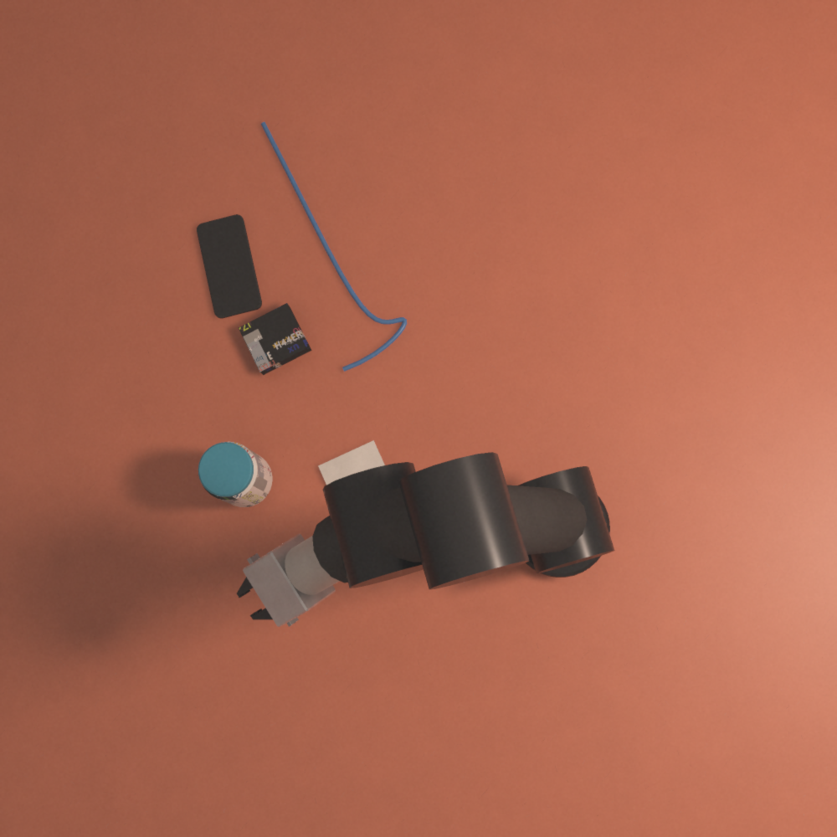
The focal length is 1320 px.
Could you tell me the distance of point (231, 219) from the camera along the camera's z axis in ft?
6.185

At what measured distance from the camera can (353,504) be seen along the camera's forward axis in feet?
4.443

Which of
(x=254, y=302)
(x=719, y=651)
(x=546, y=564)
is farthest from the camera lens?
(x=254, y=302)

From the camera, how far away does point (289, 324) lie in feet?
6.027

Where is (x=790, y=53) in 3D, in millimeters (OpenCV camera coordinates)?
(524, -515, 1865)

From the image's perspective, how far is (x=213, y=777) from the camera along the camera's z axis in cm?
177.3

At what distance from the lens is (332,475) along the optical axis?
5.965ft

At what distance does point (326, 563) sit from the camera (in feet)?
4.600

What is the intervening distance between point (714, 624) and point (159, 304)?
34.89 inches

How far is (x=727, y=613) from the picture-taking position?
5.749 ft

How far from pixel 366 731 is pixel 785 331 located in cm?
78.4

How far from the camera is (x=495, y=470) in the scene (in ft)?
4.139

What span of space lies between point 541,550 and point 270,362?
0.542 meters

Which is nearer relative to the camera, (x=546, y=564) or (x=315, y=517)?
(x=546, y=564)

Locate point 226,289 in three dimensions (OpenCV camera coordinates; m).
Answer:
(-0.271, -0.183, 1.870)

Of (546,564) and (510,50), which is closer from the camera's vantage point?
(546,564)

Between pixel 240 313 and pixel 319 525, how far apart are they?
536 millimetres

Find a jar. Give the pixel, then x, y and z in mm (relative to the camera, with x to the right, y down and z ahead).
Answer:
(234, 474), at (-236, 72, 1703)
